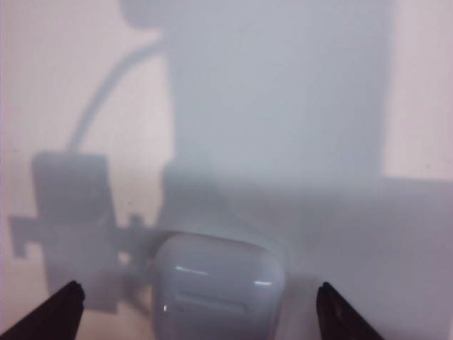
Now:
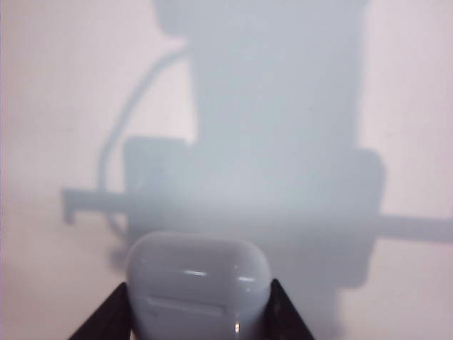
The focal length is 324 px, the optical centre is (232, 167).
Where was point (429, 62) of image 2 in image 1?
out of view
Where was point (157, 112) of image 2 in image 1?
[123, 127]
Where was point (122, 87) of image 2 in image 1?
[79, 94]
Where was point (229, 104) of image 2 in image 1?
[216, 120]
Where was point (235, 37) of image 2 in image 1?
[224, 32]
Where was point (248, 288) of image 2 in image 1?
moved
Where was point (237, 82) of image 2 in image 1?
[227, 92]
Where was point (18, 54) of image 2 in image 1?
out of view
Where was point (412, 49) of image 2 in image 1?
out of view
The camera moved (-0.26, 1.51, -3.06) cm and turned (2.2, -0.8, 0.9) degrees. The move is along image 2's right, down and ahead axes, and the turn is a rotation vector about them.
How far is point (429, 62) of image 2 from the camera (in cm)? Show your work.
Same point in image 1: out of view, so can't triangulate
Depth ≈ 12.2 cm
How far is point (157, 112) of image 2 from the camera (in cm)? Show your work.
Same point in image 1: (123, 127)
Lens distortion: small
With the camera's turn undone = (123, 127) rotated by (-2.2, 0.8, -0.9) degrees = (128, 141)
Parallax in x = 128 - 157 = -29 px
Pixels from centre = 128 - 232 = -104 px
Depth = (focal length * move right - pixels from centre * move ahead) / parallax = (324 * (-0.26) - (-104) * (-3.06)) / (-29) = (-84.24 - 318.24) / (-29) = -402.48 / (-29) = 13.9 cm
